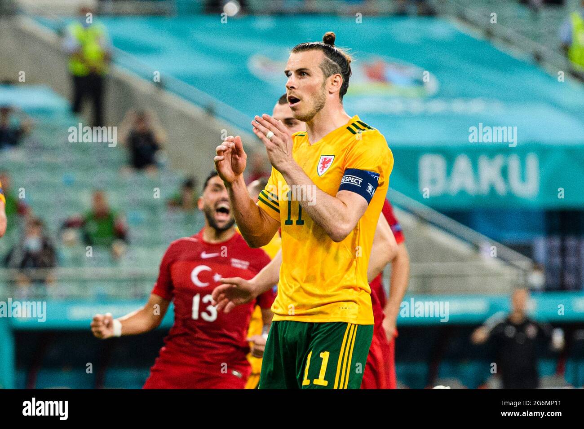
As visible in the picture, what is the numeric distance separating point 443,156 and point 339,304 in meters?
10.6

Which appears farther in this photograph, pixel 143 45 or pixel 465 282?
pixel 143 45

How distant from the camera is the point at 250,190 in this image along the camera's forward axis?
6.89 metres

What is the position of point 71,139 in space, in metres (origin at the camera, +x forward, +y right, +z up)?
(16.56, -3.55, 1.20)

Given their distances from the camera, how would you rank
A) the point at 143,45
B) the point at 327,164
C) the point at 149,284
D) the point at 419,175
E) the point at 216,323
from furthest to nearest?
the point at 143,45
the point at 419,175
the point at 149,284
the point at 216,323
the point at 327,164

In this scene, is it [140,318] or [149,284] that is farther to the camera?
[149,284]

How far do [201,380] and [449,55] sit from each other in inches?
572

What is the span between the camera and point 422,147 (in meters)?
15.0

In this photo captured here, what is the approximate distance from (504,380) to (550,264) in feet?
17.8

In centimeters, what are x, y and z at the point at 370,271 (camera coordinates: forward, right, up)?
(589, 45, -33)

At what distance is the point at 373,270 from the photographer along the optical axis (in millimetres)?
5918

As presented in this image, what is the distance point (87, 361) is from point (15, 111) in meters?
6.81

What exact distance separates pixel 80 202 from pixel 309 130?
10572 mm

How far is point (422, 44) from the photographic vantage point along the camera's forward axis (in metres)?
20.0

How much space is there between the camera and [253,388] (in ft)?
22.6

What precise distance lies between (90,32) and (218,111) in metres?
2.51

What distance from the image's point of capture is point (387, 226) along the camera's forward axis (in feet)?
20.2

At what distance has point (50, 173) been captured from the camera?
16000 millimetres

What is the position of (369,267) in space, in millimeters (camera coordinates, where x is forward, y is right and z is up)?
(5902, 444, -303)

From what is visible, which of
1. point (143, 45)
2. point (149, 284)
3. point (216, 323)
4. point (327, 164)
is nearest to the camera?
point (327, 164)

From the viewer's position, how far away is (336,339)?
185 inches

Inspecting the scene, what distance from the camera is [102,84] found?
680 inches

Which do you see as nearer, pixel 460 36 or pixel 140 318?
pixel 140 318
